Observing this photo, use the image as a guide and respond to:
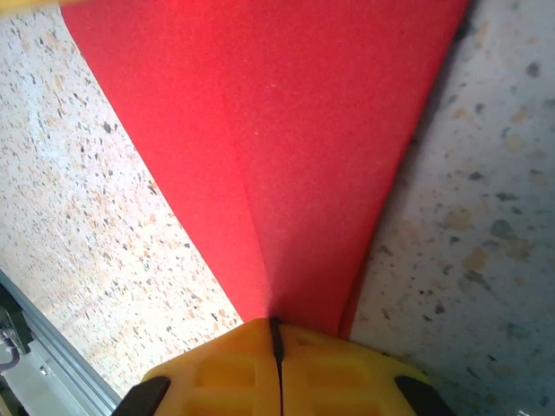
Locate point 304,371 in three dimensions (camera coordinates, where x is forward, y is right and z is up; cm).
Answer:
(6.5, 0.5, -3.0)

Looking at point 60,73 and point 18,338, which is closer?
point 60,73

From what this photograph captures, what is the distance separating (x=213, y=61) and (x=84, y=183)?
0.299ft

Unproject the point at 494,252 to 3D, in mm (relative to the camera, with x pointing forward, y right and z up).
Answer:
(52, 33, -7)

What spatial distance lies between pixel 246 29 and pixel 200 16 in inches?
0.46

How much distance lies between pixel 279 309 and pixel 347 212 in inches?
1.39

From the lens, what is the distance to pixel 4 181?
0.20 m

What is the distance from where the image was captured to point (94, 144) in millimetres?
116

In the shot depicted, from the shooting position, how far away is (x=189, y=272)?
109 millimetres

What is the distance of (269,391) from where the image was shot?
57mm

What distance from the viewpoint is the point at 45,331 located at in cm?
29.4

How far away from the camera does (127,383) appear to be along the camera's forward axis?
20.1cm

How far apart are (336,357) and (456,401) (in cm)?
2.4

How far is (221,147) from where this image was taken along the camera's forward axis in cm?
7.6

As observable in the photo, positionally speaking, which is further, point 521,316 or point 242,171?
point 242,171

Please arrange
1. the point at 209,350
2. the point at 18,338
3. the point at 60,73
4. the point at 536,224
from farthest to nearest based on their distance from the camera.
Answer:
1. the point at 18,338
2. the point at 60,73
3. the point at 209,350
4. the point at 536,224

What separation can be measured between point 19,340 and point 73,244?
0.840 ft

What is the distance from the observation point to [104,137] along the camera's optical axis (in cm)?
11.0

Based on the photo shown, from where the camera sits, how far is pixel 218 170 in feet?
0.26

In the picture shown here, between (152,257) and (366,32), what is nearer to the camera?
(366,32)

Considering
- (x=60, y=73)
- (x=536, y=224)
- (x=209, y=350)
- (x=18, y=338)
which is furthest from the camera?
(x=18, y=338)

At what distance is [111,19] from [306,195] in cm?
6.3

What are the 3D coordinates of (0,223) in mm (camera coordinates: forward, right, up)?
(246, -197, -11)
